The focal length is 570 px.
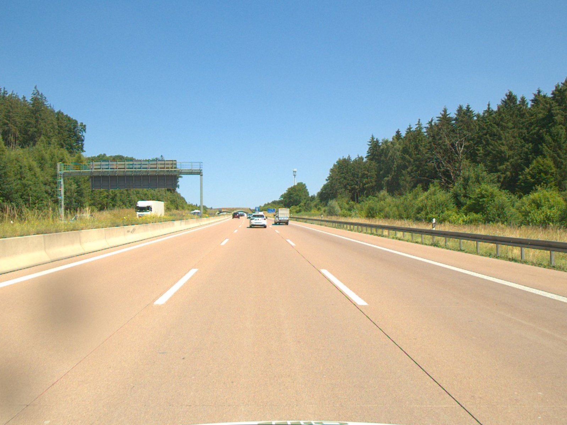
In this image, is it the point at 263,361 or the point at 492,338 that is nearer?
the point at 263,361

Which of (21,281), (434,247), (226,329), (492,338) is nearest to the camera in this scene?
(492,338)

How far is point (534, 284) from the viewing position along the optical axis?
42.0ft

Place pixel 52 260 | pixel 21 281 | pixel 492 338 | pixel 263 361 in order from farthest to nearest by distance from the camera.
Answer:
pixel 52 260 > pixel 21 281 > pixel 492 338 > pixel 263 361

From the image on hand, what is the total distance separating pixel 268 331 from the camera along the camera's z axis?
7.48 meters

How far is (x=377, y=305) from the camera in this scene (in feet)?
31.6

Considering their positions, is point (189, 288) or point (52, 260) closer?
point (189, 288)

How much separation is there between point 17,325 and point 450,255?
16.7m

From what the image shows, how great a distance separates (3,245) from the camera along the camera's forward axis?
47.0 feet

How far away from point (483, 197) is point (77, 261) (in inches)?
2649

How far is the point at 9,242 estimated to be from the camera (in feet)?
48.3

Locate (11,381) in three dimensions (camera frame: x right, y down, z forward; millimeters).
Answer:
(-2479, 1468, 5167)

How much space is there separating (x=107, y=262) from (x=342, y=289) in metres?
8.54

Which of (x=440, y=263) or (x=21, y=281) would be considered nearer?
(x=21, y=281)

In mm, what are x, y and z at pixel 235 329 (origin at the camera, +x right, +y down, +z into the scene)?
(-634, 1479, 7609)

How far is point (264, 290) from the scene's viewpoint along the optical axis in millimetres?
11363

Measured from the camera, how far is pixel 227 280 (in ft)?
42.6

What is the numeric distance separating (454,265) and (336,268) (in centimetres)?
378

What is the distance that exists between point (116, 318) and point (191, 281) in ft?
14.8

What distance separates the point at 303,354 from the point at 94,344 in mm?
2473

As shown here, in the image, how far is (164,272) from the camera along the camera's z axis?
1466cm

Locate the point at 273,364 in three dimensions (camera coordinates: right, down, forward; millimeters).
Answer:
(-101, 1490, 5895)

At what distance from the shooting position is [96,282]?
494 inches
